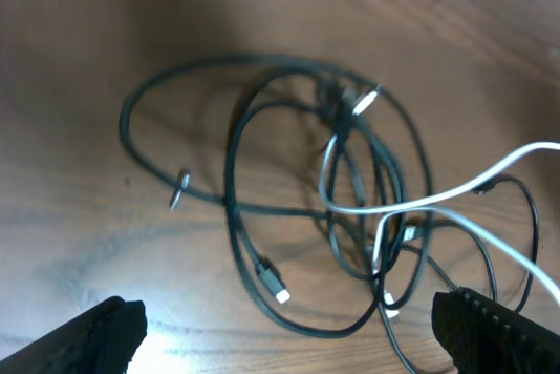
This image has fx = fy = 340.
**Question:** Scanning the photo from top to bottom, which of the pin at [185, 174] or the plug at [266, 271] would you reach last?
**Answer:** the plug

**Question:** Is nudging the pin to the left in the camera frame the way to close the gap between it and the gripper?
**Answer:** no

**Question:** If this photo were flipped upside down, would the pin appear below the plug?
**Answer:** yes

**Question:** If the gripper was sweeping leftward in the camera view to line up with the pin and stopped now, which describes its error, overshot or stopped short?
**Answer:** stopped short

